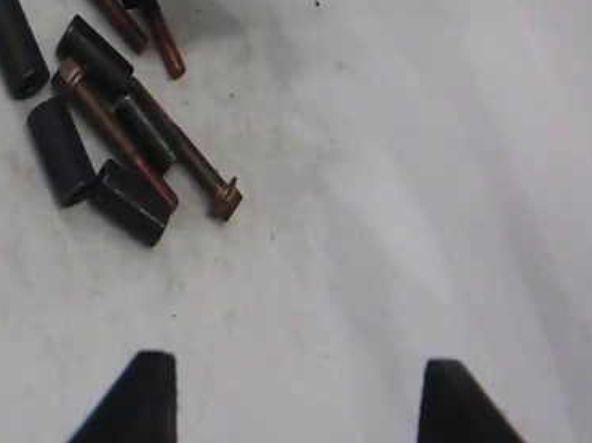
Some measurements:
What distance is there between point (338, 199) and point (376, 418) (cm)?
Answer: 10.6 centimetres
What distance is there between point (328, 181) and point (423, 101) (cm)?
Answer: 12.2 centimetres
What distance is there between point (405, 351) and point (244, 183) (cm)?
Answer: 10.9 centimetres
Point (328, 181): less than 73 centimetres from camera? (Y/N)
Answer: Y
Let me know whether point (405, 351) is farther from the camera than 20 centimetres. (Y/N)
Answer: Y
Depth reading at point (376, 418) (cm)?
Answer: 34.0 centimetres
